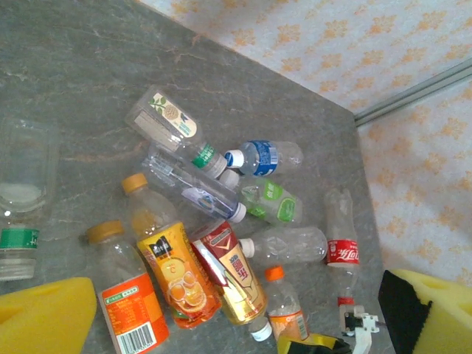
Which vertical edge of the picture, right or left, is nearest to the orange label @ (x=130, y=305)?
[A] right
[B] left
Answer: B
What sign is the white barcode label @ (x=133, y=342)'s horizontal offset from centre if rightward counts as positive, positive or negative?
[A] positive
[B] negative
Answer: B
